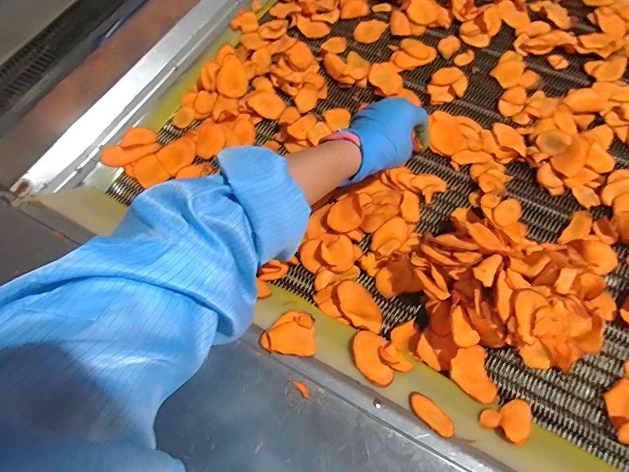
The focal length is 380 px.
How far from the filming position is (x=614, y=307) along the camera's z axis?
1.357ft

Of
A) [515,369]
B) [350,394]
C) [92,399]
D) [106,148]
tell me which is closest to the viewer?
[92,399]

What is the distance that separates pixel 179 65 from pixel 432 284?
19.48 inches

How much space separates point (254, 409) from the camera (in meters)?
0.359

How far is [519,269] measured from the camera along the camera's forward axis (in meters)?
0.387

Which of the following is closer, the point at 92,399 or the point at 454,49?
the point at 92,399

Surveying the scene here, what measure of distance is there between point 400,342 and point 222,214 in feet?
0.789

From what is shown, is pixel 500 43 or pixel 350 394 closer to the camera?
pixel 350 394

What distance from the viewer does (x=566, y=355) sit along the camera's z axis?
1.256 feet

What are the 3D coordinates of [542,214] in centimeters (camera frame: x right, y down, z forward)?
(29.1, -2.7, 47.3)

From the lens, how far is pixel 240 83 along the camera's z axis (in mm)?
584

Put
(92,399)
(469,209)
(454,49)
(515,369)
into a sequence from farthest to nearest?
(454,49) → (469,209) → (515,369) → (92,399)

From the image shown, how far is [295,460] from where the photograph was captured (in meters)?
0.336

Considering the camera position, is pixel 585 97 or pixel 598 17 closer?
pixel 585 97

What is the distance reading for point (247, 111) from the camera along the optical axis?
557 mm

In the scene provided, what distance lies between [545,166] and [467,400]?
1.048 ft

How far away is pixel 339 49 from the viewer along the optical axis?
0.607 m

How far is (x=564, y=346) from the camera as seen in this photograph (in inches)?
15.20

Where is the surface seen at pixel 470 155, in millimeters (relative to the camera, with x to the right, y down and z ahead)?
(211, -108, 507)

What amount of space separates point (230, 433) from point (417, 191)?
35.2 centimetres

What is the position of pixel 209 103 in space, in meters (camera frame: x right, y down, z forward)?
(-0.154, -0.194, 0.574)

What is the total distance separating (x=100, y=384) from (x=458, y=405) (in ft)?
1.056

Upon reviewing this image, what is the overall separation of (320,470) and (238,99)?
1.587 ft
